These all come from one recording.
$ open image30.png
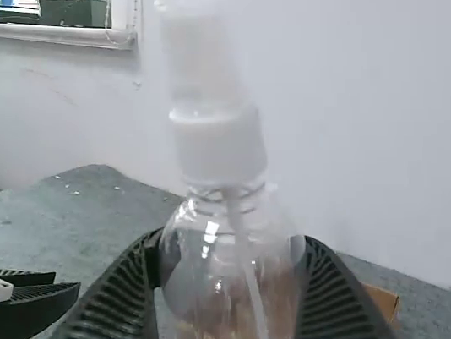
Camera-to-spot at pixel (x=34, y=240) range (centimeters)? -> 53.7cm.
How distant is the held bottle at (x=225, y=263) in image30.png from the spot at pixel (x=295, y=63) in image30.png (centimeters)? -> 42.9cm.
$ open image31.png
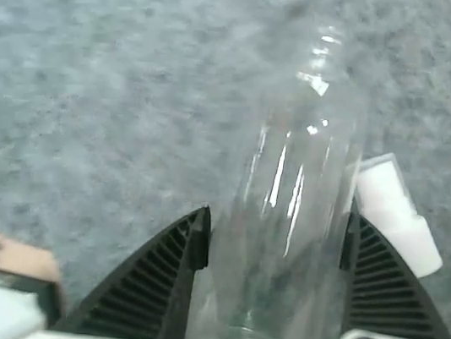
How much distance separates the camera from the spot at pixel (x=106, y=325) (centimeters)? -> 8.2cm.
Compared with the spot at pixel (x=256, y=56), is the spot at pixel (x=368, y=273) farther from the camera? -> No.
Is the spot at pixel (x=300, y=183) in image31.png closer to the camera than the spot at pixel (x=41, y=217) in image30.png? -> Yes.
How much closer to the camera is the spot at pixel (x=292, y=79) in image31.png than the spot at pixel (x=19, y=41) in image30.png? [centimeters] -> 70.1cm.
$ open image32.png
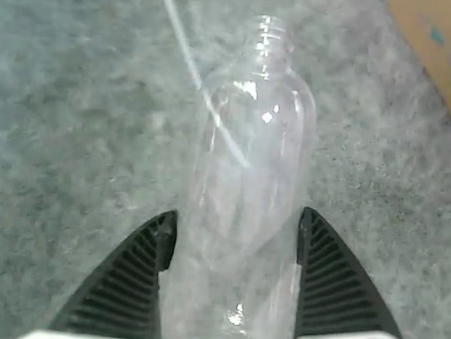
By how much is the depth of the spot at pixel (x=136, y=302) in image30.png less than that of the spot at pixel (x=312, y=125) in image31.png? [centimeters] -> 4.7cm.
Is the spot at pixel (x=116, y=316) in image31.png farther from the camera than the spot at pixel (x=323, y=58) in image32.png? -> No.
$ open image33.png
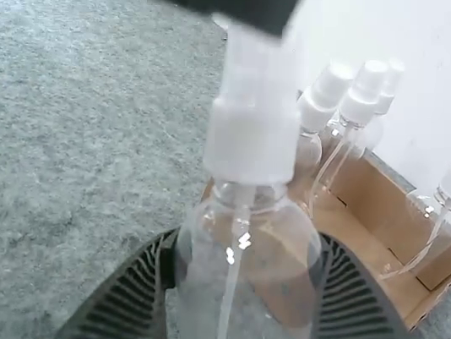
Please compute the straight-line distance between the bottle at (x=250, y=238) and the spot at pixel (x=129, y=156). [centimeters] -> 22.4cm.
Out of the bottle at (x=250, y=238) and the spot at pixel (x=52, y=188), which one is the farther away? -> The spot at pixel (x=52, y=188).
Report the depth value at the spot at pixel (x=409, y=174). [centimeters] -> 45.0cm.
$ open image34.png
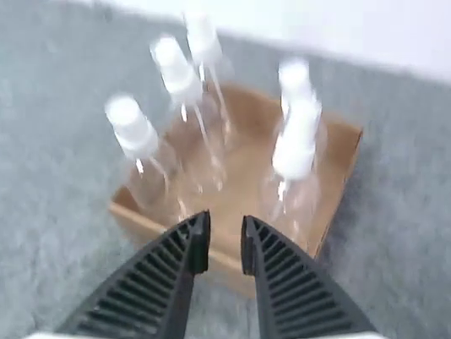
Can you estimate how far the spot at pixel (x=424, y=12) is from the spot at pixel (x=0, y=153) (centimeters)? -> 45.2cm.
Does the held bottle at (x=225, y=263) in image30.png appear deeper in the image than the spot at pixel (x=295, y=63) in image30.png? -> No.
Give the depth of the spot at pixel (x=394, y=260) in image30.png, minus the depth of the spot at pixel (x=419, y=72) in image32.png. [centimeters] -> 29.4cm.
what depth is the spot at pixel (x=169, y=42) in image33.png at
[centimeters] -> 49.6cm.
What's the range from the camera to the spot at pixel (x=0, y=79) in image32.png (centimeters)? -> 19.2cm.
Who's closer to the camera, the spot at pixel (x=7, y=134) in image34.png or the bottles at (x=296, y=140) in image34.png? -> The bottles at (x=296, y=140) in image34.png.
